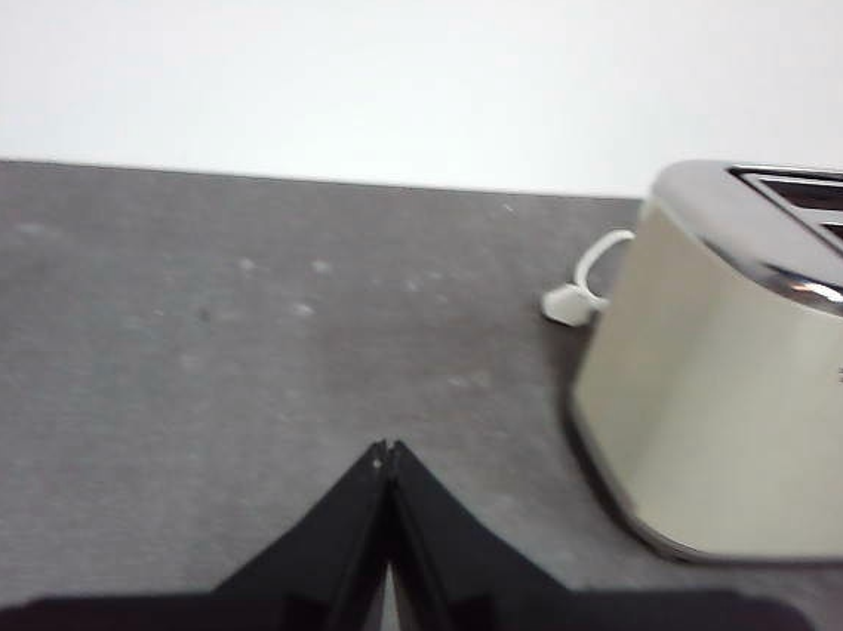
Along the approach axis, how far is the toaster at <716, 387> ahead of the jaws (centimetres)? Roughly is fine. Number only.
18
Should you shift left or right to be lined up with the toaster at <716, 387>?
right
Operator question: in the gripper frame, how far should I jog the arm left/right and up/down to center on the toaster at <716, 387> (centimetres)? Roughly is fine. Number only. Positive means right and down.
15, 6
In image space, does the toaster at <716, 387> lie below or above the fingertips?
above
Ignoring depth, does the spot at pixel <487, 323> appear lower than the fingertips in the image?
no
